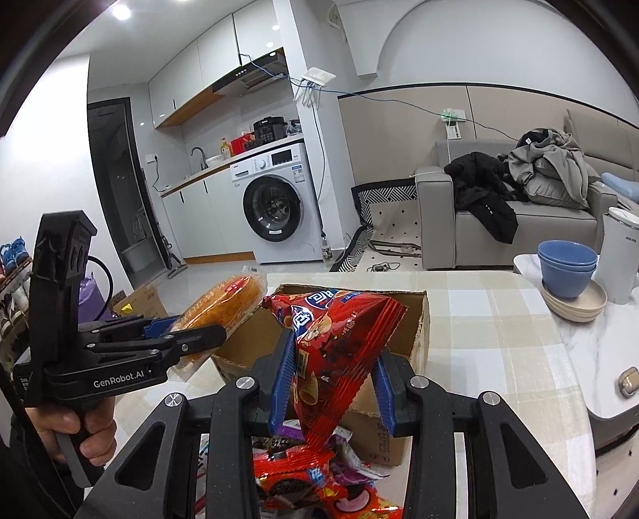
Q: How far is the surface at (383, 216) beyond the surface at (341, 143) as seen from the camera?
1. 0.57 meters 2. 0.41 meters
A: 2.
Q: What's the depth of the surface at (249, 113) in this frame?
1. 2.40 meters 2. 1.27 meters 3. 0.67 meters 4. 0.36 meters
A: 1.
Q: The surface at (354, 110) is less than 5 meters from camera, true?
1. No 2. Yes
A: 2.
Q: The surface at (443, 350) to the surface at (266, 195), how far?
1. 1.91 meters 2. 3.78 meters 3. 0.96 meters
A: 1.
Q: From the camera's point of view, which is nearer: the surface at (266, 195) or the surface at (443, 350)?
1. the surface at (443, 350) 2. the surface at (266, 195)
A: 1.
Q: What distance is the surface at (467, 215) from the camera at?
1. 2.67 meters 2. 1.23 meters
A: 2.
